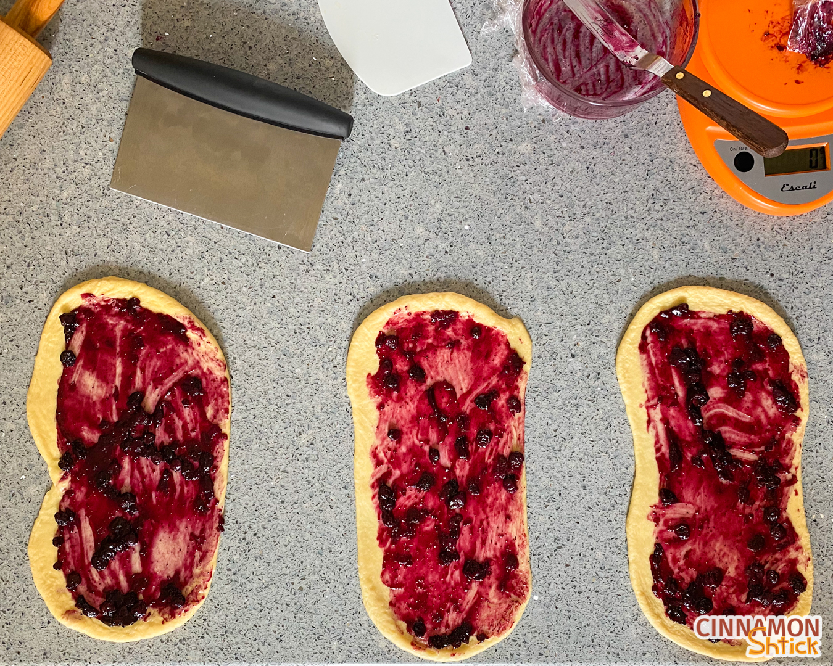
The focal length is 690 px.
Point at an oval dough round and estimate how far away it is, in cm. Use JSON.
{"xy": [650, 466], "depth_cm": 52.7}
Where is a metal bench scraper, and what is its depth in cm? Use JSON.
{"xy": [228, 147], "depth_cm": 50.1}
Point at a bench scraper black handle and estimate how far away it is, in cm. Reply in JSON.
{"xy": [242, 93], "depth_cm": 49.4}
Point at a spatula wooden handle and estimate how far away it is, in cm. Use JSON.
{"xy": [729, 112], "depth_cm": 42.3}
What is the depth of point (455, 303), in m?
0.52
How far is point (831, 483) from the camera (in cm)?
53.1
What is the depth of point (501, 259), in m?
0.53
